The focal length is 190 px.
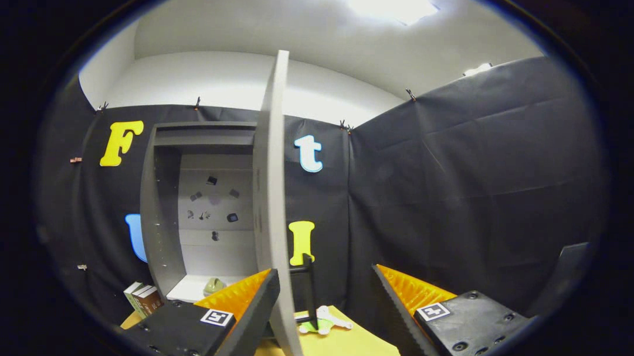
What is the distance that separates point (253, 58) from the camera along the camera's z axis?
1.220 meters

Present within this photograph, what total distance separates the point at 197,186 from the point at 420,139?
3.427 feet

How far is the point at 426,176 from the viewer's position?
78.9cm

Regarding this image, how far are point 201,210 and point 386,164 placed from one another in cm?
96.0

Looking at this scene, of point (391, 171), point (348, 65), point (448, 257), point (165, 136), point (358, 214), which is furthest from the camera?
point (348, 65)

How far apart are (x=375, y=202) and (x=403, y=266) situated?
1.454 feet

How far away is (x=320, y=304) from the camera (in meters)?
0.990

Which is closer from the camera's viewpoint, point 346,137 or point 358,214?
point 358,214

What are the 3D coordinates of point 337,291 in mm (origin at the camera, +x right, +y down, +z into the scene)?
(131, 864, 1059)

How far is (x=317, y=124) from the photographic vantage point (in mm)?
1300

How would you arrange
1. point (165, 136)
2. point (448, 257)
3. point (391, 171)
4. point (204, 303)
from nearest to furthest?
point (204, 303)
point (165, 136)
point (448, 257)
point (391, 171)

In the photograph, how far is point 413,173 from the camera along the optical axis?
2.824 ft

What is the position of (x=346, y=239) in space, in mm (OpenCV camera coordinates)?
(189, 457, 1173)

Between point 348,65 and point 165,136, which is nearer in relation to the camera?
point 165,136

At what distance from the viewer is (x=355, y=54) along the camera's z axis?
4.852ft

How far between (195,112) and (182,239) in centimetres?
78.5

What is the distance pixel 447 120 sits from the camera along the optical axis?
2.255 ft

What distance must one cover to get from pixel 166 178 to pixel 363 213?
3.431ft

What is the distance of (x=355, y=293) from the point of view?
1.019 metres

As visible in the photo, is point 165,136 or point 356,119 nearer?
point 165,136

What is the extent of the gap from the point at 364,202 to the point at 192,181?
94.3 cm

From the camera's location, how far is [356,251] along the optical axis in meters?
1.108

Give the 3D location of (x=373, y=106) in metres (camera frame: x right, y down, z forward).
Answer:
(0.540, -0.812, 1.704)
